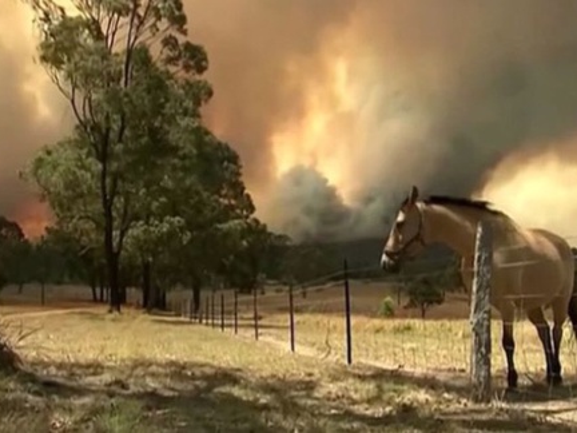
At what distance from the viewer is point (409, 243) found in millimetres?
9885

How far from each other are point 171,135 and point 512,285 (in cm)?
3146

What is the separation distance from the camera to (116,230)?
145ft

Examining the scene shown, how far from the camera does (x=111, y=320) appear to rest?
33.3 m

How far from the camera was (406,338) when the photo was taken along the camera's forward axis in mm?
19523

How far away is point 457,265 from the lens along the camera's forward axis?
33.0 feet

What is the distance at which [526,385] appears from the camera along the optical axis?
9.24 meters

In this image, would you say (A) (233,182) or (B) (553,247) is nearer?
(B) (553,247)

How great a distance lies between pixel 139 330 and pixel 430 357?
42.1ft

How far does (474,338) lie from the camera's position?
8.40m

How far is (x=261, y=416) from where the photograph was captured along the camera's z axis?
23.4 ft

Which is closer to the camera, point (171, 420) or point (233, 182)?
point (171, 420)

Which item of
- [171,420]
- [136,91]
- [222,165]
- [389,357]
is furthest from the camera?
[222,165]

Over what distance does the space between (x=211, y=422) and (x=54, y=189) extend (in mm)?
34626

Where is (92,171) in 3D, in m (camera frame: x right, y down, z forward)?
(-7.90, -1.81, 39.54)

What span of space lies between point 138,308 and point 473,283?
43.5 metres

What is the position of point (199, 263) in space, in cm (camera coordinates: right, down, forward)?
(-449, 240, 4928)

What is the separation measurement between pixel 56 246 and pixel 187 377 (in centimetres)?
5171

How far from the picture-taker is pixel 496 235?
30.5ft

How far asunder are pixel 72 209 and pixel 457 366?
115 feet

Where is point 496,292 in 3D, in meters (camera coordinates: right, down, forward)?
(1.95, 0.71, 9.04)

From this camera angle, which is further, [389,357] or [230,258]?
[230,258]

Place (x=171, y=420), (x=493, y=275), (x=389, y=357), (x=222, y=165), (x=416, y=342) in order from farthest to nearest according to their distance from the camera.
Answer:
(x=222, y=165)
(x=416, y=342)
(x=389, y=357)
(x=493, y=275)
(x=171, y=420)
